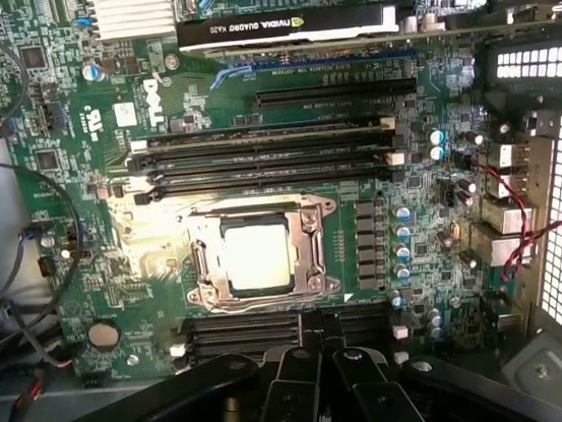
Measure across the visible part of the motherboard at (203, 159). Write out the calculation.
Real size ~ 27.5 cm
Edges: (28, 168), (478, 147)
Size in pixels = sqrt((478 - 28)**2 + (168 - 147)**2) = 450 px
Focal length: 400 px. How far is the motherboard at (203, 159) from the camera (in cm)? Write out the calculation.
Distance from the camera = focal length * real size / size in pixels = 400 * 27.5 / 450 = 24.4 cm
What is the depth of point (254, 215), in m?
0.25
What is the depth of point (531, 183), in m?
0.23
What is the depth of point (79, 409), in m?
0.27
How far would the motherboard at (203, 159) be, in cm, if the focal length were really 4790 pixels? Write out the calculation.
Distance from the camera = focal length * real size / size in pixels = 4790 * 27.5 / 450 = 292.7 cm
